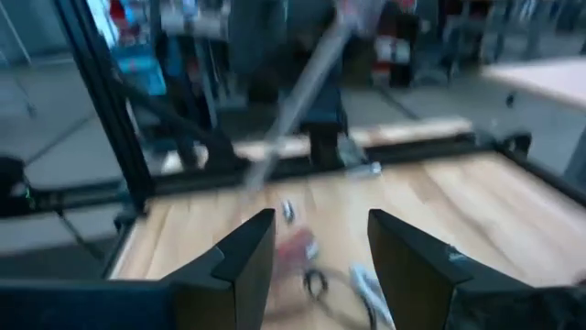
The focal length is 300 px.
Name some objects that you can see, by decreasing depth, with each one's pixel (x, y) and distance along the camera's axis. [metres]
- small silver metal part: [374, 169]; 0.585 m
- small silver metal part: [288, 214]; 0.496 m
- small silver metal part: [312, 248]; 0.428 m
- red plastic object: [295, 254]; 0.419 m
- light blue tool: [364, 281]; 0.365 m

